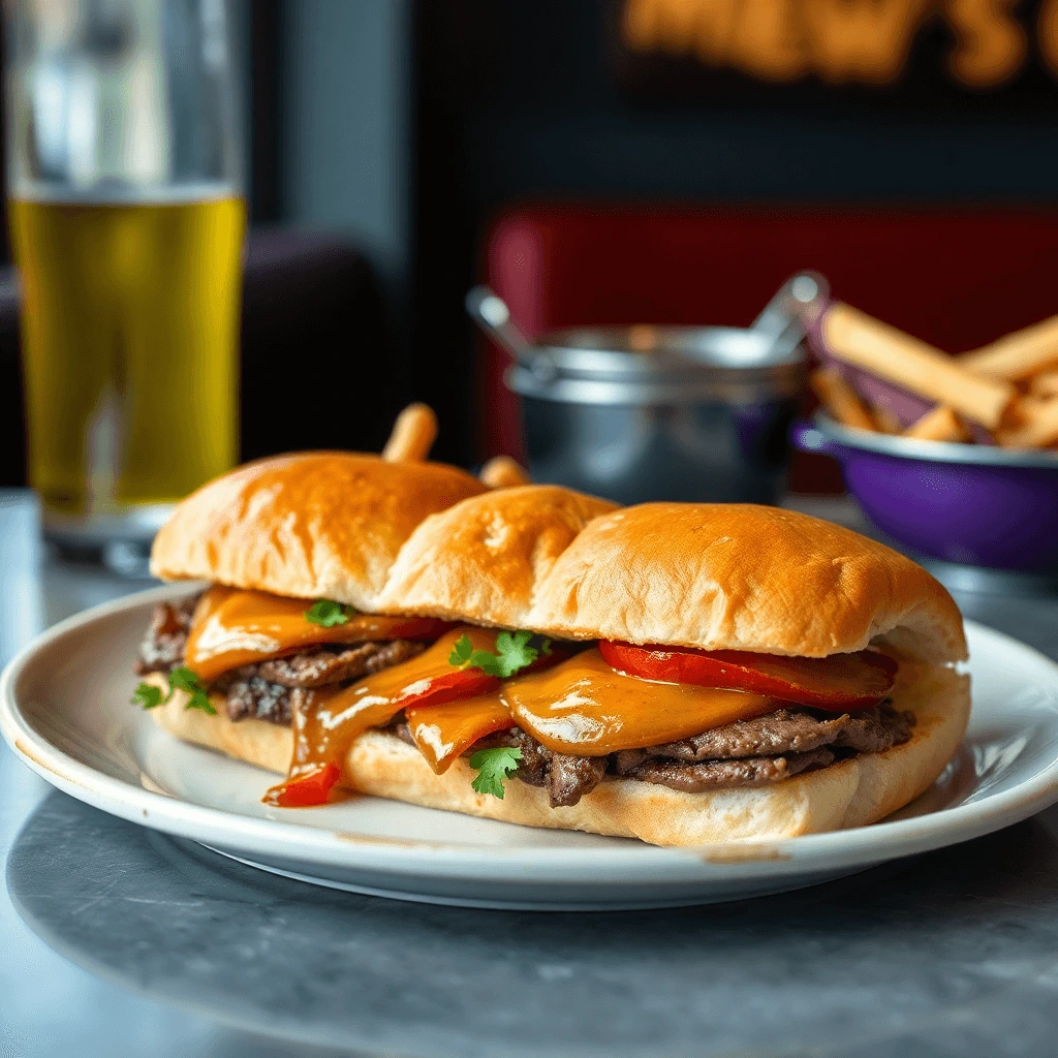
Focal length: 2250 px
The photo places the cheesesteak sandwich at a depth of 0.575 metres.
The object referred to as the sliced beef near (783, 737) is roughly 0.070 metres long.
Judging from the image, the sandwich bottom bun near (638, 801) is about 0.192 metres long.
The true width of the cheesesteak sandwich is 0.083 metres.
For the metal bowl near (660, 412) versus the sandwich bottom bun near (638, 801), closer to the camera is the sandwich bottom bun.
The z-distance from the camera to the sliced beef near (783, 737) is 0.529 metres.
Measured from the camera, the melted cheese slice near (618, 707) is 0.537 metres away.
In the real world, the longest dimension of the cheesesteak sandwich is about 0.203 metres.
